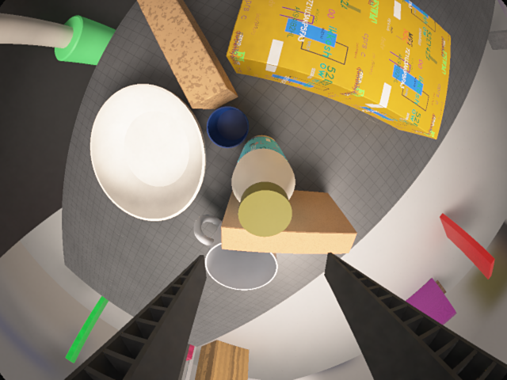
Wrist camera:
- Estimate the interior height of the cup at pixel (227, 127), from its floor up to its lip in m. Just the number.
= 0.04
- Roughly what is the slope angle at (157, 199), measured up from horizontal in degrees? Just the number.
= 41
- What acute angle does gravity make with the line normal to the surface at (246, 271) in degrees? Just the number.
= 88
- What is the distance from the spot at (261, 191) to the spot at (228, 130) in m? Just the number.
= 0.16
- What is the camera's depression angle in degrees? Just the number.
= 67
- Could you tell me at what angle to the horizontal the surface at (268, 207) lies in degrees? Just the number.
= 0
